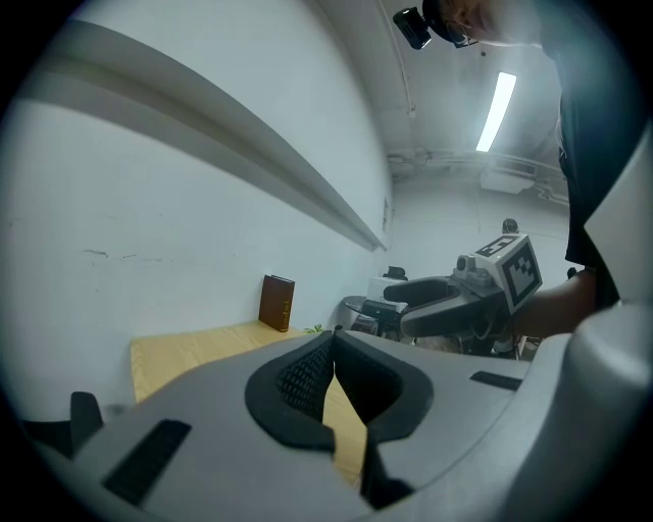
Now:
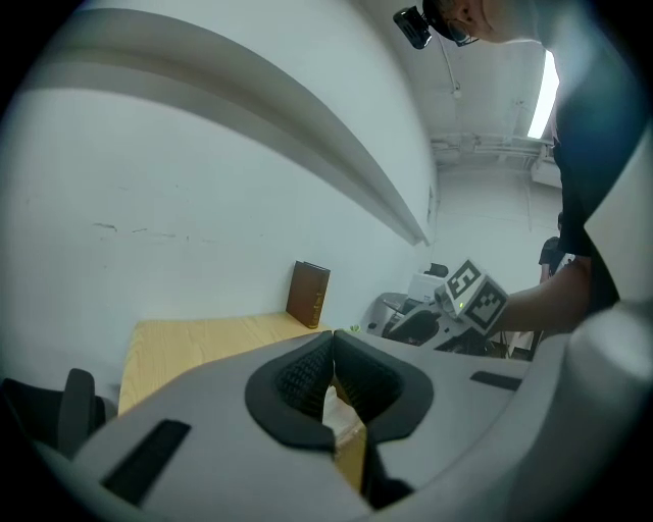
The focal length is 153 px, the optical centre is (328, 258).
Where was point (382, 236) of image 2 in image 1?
[340, 246]
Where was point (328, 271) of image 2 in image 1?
[292, 282]
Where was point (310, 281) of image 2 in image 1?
[278, 292]
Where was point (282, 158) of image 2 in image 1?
[250, 187]
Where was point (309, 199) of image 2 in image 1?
[274, 221]
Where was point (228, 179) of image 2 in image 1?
[205, 208]
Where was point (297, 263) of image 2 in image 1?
[266, 277]
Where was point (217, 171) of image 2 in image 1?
[196, 202]
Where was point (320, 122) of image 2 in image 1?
[284, 155]
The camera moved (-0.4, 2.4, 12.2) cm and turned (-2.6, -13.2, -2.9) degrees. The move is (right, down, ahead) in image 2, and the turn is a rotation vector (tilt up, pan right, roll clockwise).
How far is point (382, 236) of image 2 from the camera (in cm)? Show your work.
In image 1: (340, 246)
Lens distortion: small
Without the rotation = (340, 246) rotated by (2.6, 13.2, 2.9) degrees = (378, 240)
Parallax in x = 378 - 382 = -4 px, too small to triangulate
Estimated depth: about 118.8 cm
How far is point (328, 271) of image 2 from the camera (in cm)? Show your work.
In image 1: (292, 282)
Lens distortion: small
Without the rotation = (292, 282) rotated by (2.6, 13.2, 2.9) degrees = (327, 273)
Parallax in y = 273 - 271 = 2 px, too small to triangulate
Estimated depth: about 53.7 cm
